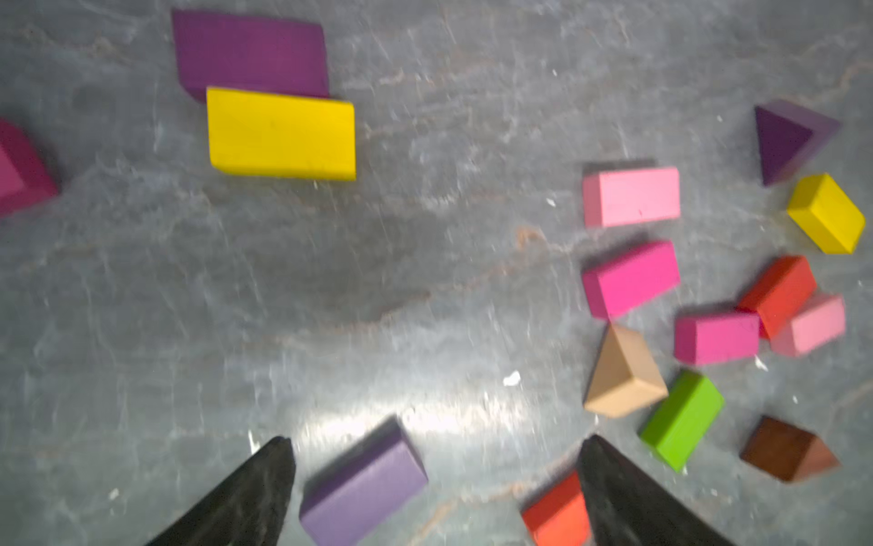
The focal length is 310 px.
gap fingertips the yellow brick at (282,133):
5 in.
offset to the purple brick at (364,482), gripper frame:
1 in left / 3 in down / 1 in forward.
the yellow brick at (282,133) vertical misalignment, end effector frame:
3 in up.
